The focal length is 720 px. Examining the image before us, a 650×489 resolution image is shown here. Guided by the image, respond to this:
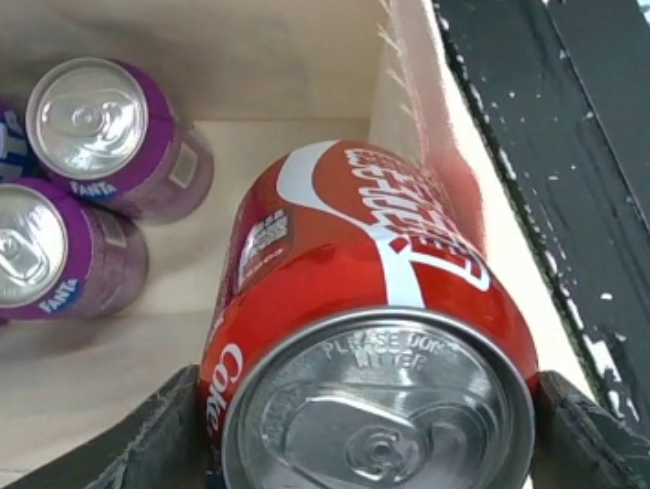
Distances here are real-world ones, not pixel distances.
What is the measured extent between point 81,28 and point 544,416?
0.904ft

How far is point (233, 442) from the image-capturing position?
0.119 m

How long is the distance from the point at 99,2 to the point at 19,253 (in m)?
0.113

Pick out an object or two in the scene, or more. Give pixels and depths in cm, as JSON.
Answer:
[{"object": "can", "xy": [363, 317], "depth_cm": 11.0}]

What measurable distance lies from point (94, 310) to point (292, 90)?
0.156m

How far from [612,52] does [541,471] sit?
36.3 centimetres

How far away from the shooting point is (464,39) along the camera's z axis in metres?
0.437

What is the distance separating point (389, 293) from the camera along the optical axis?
11.2 cm

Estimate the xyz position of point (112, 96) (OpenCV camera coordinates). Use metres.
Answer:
(-0.093, -0.065, 0.328)

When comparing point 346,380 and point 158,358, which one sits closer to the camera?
point 346,380

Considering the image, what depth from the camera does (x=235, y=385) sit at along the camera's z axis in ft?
0.385

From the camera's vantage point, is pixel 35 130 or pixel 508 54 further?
pixel 508 54

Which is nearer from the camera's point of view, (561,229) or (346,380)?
(346,380)

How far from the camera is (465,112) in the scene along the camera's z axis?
43.1 cm

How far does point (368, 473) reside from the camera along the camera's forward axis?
0.395ft

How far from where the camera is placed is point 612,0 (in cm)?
43.0

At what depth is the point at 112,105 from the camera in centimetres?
32.7

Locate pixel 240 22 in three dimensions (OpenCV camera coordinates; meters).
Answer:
(-0.035, -0.092, 0.310)
